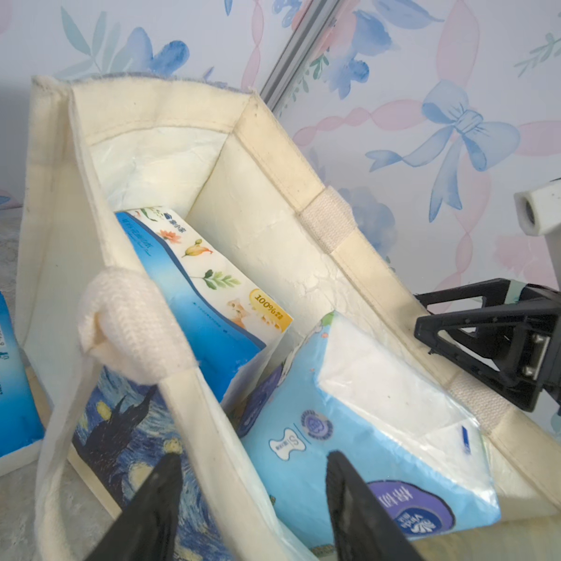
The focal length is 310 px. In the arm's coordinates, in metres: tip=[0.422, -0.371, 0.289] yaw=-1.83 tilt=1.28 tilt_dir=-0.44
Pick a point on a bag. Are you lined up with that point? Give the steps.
Bag: pixel (132, 141)
Spot straight below the gripper: (246, 468)
Offset right in the image ≈ -0.072 m
Offset up in the image ≈ 0.140 m
Image right, in the arm's axes = (cos(yaw), sin(yaw)) = (cos(-1.83), sin(-1.83)) = (-0.256, -0.967)
Image up, in the arm's axes = (-sin(yaw), cos(yaw)) = (0.967, -0.256)
Move = offset right × image right + offset up × image up = -0.072 × (-0.256, -0.967) + 0.140 × (0.967, -0.256) = (0.154, 0.034) m
Target = tip + move = (0.422, -0.371) + (0.154, 0.034) = (0.576, -0.337) m
Length of the move = √(0.154² + 0.034²) = 0.158 m
Lined up (within 0.02 m)? 0.158 ≥ 0.02, so no
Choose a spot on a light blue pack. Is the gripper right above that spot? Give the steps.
Light blue pack: pixel (344, 398)
Spot straight below the gripper: (246, 468)
Offset right in the image ≈ 0.047 m
Offset up in the image ≈ 0.031 m
Image right, in the arm's axes = (cos(yaw), sin(yaw)) = (cos(-1.83), sin(-1.83)) = (-0.256, -0.967)
Image up, in the arm's axes = (-sin(yaw), cos(yaw)) = (0.967, -0.256)
Move = offset right × image right + offset up × image up = 0.047 × (-0.256, -0.967) + 0.031 × (0.967, -0.256) = (0.018, -0.053) m
Target = tip + move = (0.422, -0.371) + (0.018, -0.053) = (0.440, -0.424) m
Length of the move = √(0.018² + (-0.053)²) = 0.056 m
Lined up (within 0.02 m)? 0.056 ≥ 0.02, so no
